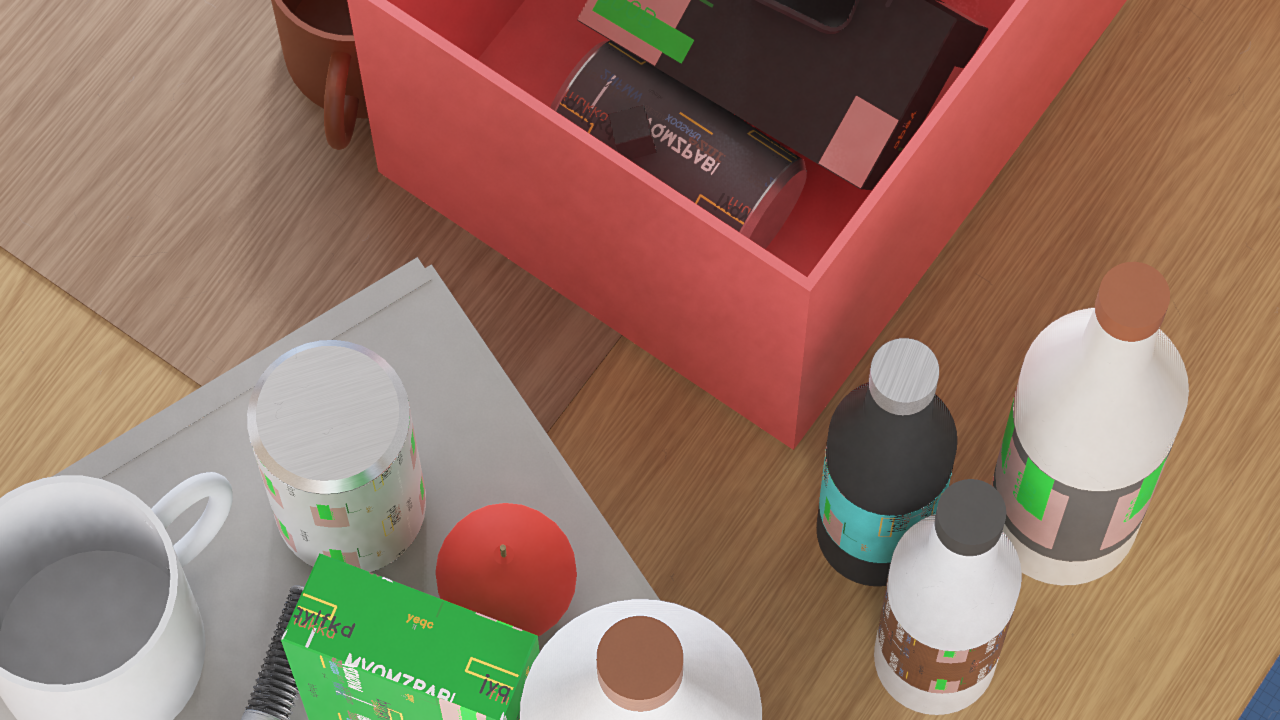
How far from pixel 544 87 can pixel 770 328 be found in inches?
10.18

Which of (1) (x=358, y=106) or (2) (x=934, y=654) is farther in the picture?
(1) (x=358, y=106)

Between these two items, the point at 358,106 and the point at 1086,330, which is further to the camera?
the point at 358,106

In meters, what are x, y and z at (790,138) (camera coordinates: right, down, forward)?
(0.074, -0.109, 1.851)

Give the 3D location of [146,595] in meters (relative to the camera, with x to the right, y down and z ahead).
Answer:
(-0.212, 0.101, 1.617)

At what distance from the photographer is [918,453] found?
1.706 m

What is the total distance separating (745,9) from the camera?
185.8cm

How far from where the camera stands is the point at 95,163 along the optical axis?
6.352 feet

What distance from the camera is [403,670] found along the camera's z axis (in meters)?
1.418

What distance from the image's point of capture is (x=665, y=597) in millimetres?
1857

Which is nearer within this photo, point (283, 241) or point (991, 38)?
point (991, 38)

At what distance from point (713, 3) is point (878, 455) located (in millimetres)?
280

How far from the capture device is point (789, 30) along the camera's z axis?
1.850m

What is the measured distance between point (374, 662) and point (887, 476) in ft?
1.214

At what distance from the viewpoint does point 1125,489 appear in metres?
1.721

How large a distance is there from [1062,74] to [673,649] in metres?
0.710

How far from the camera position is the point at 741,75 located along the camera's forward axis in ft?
6.098

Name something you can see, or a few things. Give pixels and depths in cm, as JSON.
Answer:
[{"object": "can", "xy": [338, 454], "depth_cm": 151.4}]
